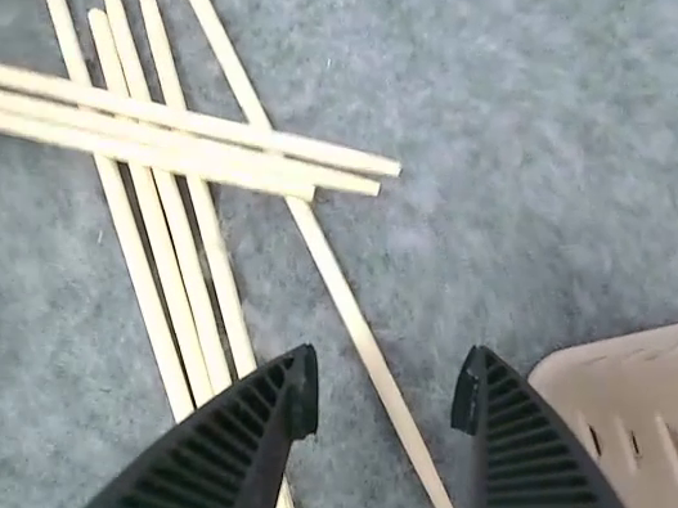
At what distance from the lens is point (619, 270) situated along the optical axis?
0.192 metres

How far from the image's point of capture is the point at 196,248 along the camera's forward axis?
0.571 ft

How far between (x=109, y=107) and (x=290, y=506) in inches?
5.02

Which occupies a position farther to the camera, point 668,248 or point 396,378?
point 668,248

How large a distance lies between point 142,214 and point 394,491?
110mm

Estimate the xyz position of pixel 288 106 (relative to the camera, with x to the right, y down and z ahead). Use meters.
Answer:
(-0.016, -0.048, 0.190)

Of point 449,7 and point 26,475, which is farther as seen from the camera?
point 449,7

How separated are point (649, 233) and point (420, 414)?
10.3 cm

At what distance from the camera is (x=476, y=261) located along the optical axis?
0.186m

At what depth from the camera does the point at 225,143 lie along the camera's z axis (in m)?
0.183

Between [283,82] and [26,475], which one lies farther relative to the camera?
[283,82]

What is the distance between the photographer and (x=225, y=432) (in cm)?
10.0

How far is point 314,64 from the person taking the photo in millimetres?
195

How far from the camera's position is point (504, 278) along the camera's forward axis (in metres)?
0.186

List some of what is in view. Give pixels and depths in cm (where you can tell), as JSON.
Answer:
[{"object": "chopsticks", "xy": [178, 220], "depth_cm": 17.3}, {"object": "tan slotted basket", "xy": [654, 413]}]

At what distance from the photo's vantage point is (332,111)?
0.192 metres

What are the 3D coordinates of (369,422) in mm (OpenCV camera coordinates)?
(9, 50, 169)

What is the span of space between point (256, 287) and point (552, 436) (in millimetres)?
100
